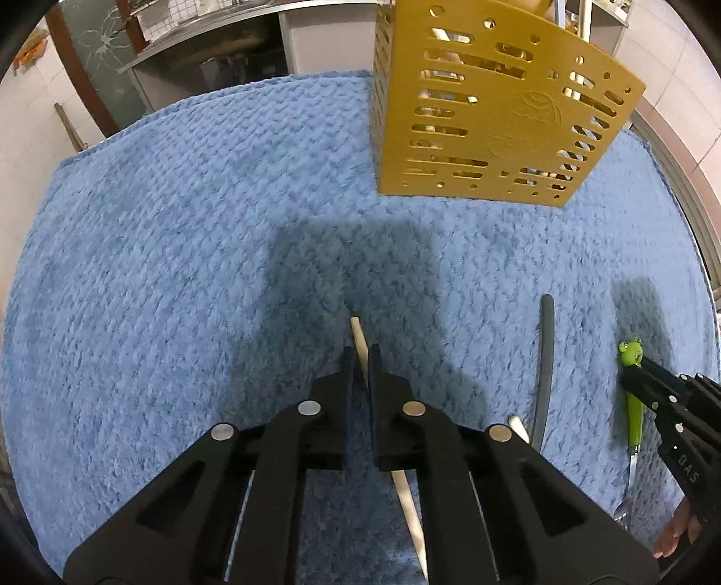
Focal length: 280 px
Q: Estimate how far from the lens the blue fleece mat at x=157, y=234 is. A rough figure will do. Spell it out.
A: one hundred fifty-six millimetres
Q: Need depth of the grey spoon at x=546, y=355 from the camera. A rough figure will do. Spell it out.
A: one hundred twenty-eight millimetres
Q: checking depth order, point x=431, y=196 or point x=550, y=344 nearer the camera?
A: point x=550, y=344
